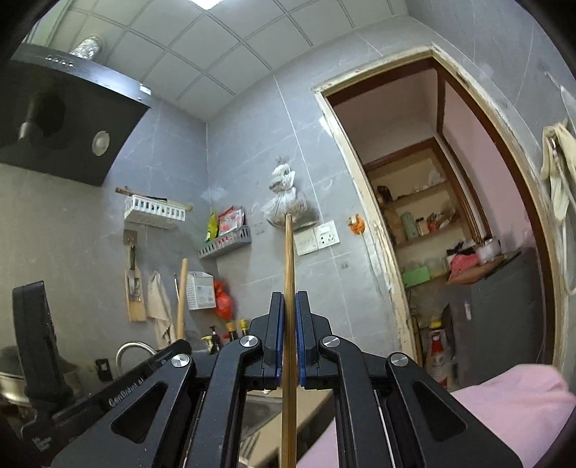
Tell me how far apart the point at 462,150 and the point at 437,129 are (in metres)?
0.413

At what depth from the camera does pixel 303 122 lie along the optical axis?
92.5 centimetres

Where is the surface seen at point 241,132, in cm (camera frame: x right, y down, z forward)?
(-25.3, -61.0, 113.3)

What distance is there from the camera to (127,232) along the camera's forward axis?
70.4cm

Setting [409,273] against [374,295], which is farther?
[409,273]

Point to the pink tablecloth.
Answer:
[504,403]

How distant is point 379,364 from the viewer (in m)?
0.069

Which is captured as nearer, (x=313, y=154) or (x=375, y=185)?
(x=313, y=154)

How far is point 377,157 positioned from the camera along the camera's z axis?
1.918m

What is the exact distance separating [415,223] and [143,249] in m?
2.019

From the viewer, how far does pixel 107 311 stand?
0.535 metres

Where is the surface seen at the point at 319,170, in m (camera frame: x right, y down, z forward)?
(0.136, -0.281, 0.852)

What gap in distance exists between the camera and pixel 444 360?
3.693 feet

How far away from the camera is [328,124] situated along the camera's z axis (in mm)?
859

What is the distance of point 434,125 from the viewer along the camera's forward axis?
1489 millimetres

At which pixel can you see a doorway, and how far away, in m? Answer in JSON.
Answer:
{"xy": [450, 216], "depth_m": 1.594}

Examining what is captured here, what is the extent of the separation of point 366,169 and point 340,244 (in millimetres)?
1511

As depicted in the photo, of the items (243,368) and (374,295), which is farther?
(374,295)

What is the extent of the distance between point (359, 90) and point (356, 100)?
0.624 meters
